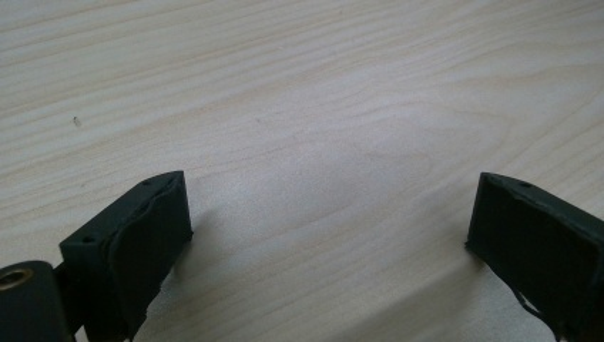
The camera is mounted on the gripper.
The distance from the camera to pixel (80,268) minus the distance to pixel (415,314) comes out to -0.03 meters.
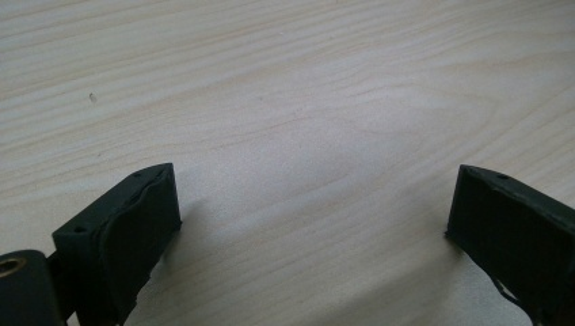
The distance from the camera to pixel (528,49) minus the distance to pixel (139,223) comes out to 0.07 meters.
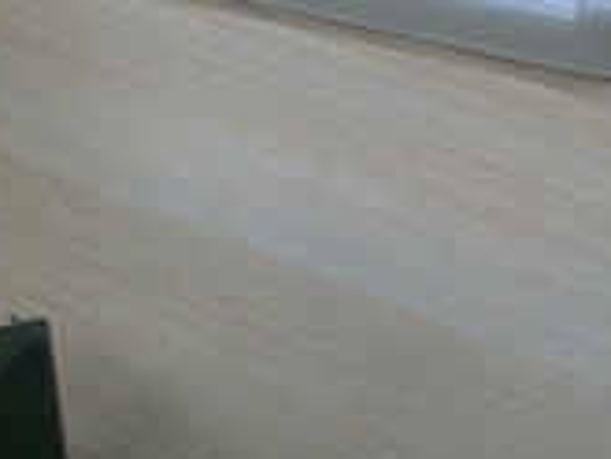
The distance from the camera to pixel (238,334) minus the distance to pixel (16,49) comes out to -0.03 meters.
